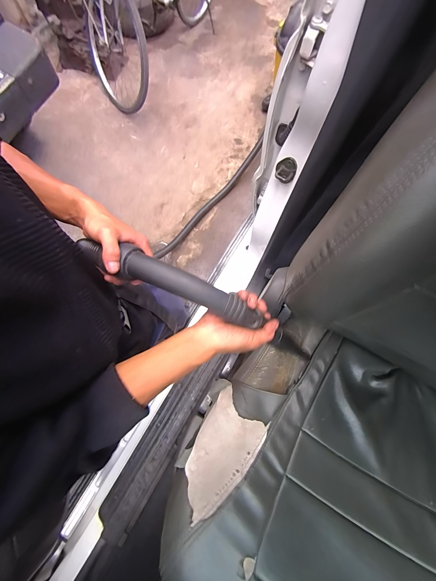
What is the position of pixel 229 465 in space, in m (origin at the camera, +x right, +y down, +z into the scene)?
(0.018, 0.265, 0.379)

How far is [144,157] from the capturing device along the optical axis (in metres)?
1.765

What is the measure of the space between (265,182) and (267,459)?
0.667 metres

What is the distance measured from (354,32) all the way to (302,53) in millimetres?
130

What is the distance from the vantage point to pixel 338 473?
16.19 inches

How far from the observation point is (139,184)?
1726mm

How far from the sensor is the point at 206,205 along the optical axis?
164.0 cm

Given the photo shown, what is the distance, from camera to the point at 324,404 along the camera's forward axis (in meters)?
0.451

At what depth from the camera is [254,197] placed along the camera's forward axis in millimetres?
733

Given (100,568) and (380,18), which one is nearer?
(380,18)

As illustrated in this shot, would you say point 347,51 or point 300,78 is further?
point 300,78

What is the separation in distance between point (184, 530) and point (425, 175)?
1.620 feet

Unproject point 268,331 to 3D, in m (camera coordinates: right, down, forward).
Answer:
(0.069, 0.056, 0.343)

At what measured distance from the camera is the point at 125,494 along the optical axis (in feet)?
2.187

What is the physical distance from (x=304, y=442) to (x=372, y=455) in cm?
12.2

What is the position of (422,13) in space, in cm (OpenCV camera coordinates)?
(20.1, -27.2, 24.6)

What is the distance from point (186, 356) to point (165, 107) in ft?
7.316

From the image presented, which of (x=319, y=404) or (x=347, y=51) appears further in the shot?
(x=319, y=404)

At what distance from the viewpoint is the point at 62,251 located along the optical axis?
0.265 m

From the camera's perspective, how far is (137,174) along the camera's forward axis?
1.737 m

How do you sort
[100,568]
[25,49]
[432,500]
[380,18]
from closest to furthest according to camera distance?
[380,18] → [432,500] → [100,568] → [25,49]

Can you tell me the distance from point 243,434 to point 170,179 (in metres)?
1.694

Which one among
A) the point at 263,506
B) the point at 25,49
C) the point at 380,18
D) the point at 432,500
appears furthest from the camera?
the point at 25,49
